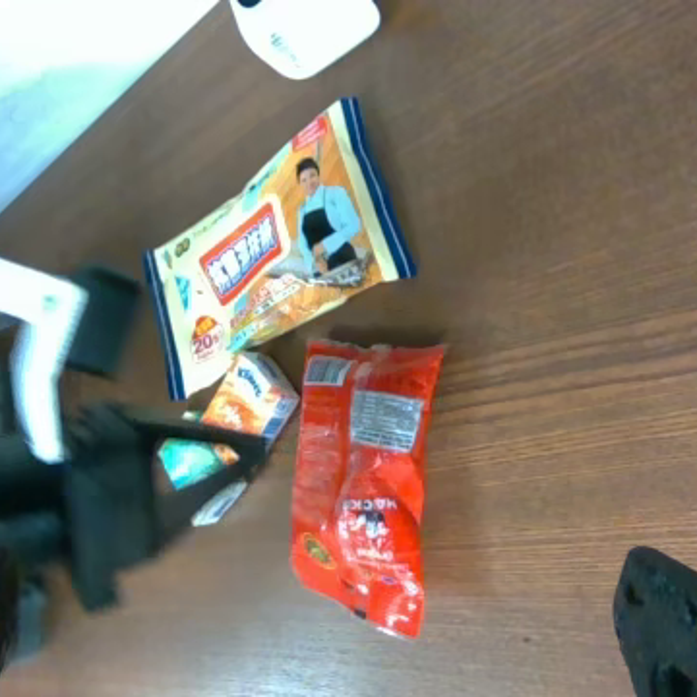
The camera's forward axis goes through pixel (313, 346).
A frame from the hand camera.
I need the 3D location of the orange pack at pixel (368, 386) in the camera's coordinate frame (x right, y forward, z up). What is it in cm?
(3.2, 36.6, -2.3)

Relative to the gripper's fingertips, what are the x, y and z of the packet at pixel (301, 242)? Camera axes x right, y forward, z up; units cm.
(-0.8, 32.4, 10.4)

